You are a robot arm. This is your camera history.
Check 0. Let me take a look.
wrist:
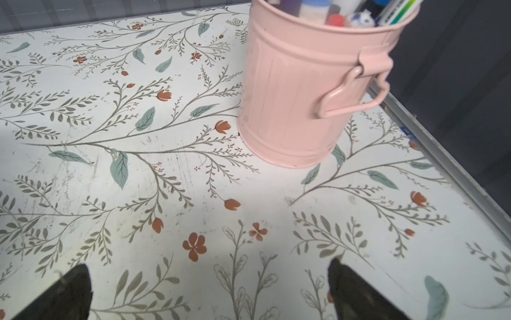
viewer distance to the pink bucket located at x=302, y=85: 15.5 centimetres.
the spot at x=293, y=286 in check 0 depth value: 16.8 centimetres.
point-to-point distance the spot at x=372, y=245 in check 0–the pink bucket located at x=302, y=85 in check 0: 11.8 centimetres.
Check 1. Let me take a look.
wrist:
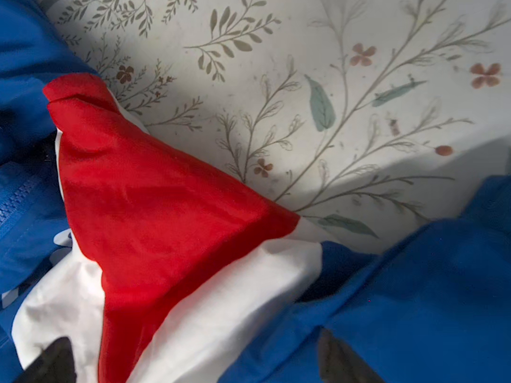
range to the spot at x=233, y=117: 22.1 centimetres.
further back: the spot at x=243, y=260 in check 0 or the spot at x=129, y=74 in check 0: The spot at x=129, y=74 in check 0.
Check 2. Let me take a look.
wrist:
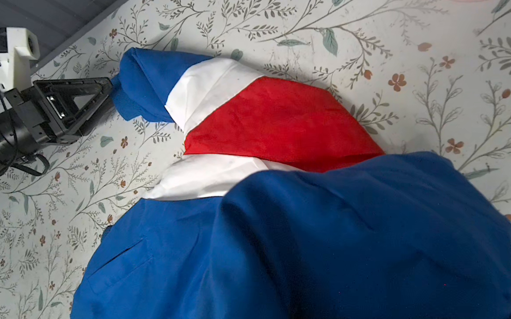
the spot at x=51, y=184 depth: 57.3 centimetres.
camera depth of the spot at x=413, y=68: 28.3 centimetres.
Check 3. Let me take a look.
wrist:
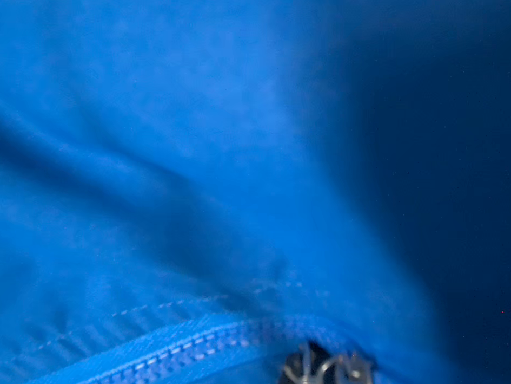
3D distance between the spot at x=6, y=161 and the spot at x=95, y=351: 5.6 centimetres.
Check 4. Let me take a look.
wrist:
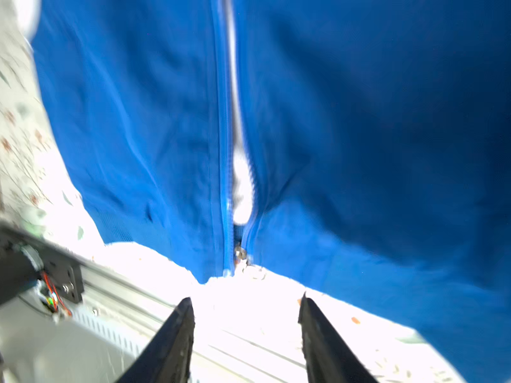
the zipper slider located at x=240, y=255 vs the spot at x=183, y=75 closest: The spot at x=183, y=75.
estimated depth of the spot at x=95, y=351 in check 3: 11.9 centimetres.
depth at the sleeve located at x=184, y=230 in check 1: 18.7 centimetres.
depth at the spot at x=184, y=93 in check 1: 22.6 centimetres.
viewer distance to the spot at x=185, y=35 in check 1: 22.4 centimetres.
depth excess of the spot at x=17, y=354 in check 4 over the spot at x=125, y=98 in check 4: 32.2 centimetres.
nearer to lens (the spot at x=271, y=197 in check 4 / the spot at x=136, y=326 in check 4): The spot at x=271, y=197 in check 4.
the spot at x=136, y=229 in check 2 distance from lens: 34.9 centimetres.
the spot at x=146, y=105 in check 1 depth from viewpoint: 23.2 centimetres.
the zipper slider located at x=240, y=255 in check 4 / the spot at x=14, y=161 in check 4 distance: 34.8 centimetres.
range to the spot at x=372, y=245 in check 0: 19.3 centimetres.
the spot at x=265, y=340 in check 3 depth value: 11.6 centimetres.
